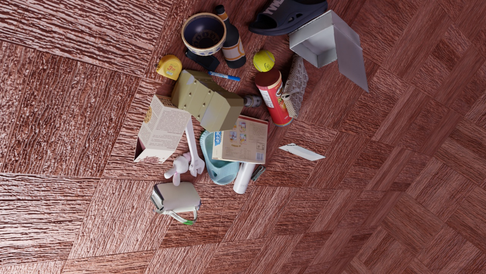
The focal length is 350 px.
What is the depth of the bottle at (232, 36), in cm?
95.8
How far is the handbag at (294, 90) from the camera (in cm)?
117.1
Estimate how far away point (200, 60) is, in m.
0.949
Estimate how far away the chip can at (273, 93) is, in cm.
118.6
